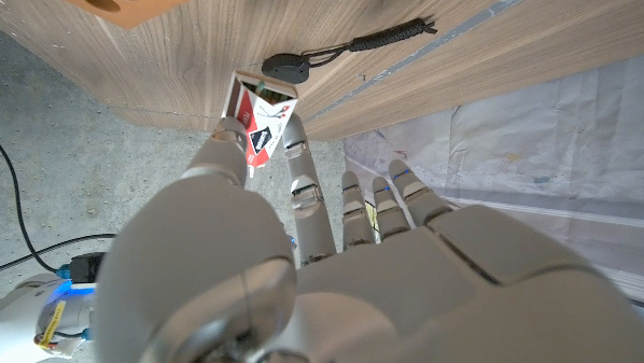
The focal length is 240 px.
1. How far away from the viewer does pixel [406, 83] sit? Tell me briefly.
Looking through the camera, pixel [406, 83] is about 42.2 cm away.
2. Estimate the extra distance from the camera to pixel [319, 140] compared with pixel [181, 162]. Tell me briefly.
Seen from the camera, pixel [319, 140] lies further off than pixel [181, 162] by about 18.7 cm.
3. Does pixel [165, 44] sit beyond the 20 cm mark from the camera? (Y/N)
Y
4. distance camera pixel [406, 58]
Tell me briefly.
Pixel [406, 58] has a depth from the camera of 33.7 cm.
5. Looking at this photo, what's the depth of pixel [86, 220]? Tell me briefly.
Pixel [86, 220] sits 73.1 cm from the camera.
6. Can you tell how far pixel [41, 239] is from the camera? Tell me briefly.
From the viewpoint of this photo, pixel [41, 239] is 68.7 cm away.
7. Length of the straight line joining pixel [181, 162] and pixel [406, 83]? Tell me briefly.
The actual distance between pixel [181, 162] and pixel [406, 83] is close to 76.6 cm.
